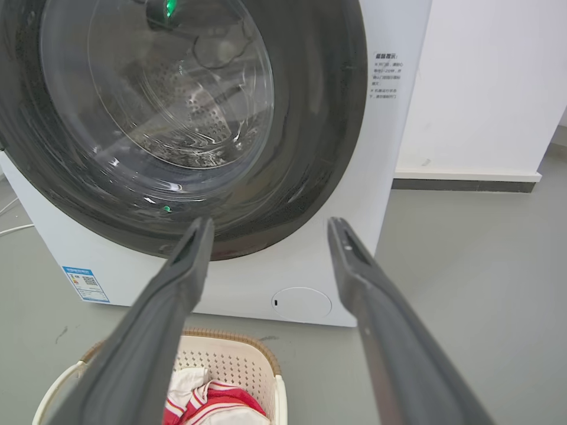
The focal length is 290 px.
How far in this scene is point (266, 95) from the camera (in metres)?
0.351

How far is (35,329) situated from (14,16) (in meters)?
0.623

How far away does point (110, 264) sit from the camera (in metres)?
0.541

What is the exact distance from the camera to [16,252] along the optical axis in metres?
0.813

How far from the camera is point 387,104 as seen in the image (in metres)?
0.331

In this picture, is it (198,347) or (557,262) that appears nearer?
(198,347)

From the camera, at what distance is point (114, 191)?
1.375 feet

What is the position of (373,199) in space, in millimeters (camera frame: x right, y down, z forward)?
(121, -18, 405)

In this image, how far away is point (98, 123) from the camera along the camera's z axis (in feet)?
1.322

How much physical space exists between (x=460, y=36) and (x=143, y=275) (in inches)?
37.48

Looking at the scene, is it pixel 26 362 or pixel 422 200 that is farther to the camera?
pixel 422 200

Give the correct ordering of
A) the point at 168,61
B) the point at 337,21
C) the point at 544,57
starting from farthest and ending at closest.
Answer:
1. the point at 544,57
2. the point at 168,61
3. the point at 337,21

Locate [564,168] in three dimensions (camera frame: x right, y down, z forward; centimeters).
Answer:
(105.1, -16.5, 111.5)

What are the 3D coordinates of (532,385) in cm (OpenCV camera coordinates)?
(42.3, 29.4, 50.3)

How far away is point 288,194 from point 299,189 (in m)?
0.017

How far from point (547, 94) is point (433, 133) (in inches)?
11.65

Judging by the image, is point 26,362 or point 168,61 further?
point 26,362

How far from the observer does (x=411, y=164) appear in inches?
38.97

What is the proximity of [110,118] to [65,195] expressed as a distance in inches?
5.24

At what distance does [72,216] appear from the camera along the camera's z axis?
0.430 meters

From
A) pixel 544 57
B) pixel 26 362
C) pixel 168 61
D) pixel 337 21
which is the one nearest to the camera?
pixel 337 21

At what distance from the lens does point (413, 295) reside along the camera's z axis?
0.665 metres

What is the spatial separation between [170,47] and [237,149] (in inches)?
5.96
